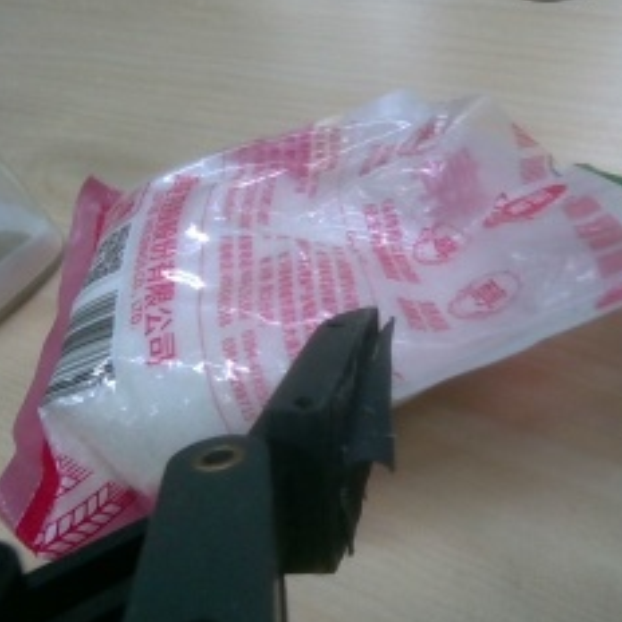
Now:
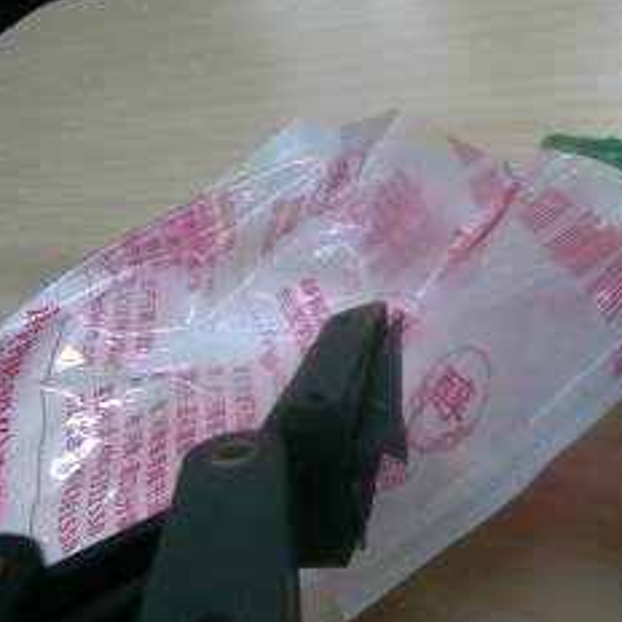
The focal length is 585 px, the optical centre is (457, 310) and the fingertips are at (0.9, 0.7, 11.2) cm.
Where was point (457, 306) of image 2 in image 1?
[499, 245]
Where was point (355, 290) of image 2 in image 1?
[421, 214]
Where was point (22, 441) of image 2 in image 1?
[187, 256]
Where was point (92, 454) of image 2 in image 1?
[237, 275]
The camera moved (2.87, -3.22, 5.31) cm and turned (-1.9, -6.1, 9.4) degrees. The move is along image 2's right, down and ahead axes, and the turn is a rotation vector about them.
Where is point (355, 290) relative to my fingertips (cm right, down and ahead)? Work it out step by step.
Same point in image 1: (421, 214)
Lens distortion: small
Without the rotation = (421, 214) rotated by (1.9, 6.1, -9.4) degrees = (466, 196)
Disparity in x = 466 - 355 = 111 px
Pixels from centre = 466 - 457 = 9 px
Depth = (focal length * move right - pixels from centre * move ahead) / disparity = (585 * 2.87 - 9 * 5.31) / 111 = (1678.95 - 47.79) / 111 = 1631.16 / 111 = 14.7 cm
Right of the camera = (x - centre x) * depth / focal length = (355 - 457) * 14.7 / 585 = -2.6 cm
Down from the camera = (y - centre y) * depth / focal length = (290 - 310) * 14.7 / 585 = -0.5 cm
From the fingertips = (right, down, depth) - fingertips = (-2.6, -0.5, 14.7) - (0.9, 0.7, 11.2) = (-3.5, -1.2, 3.5) cm
Between the fingers? no
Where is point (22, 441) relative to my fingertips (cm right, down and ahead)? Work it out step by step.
Same point in image 1: (187, 256)
Lens distortion: small
Without the rotation = (187, 256) rotated by (1.9, 6.1, -9.4) degrees = (252, 277)
Disparity in x = 252 - 22 = 230 px
Pixels from centre = 252 - 457 = -205 px
Depth = (focal length * move right - pixels from centre * move ahead) / disparity = (585 * 2.87 - (-205) * 5.31) / 230 = (1678.95 - (-1088.55)) / 230 = 2767.5 / 230 = 12.0 cm
Right of the camera = (x - centre x) * depth / focal length = (22 - 457) * 12.0 / 585 = -8.9 cm
Down from the camera = (y - centre y) * depth / focal length = (441 - 310) * 12.0 / 585 = 2.7 cm
From the fingertips = (right, down, depth) - fingertips = (-8.9, 2.7, 12.0) - (0.9, 0.7, 11.2) = (-9.8, 2.0, 0.8) cm
Between the fingers? no
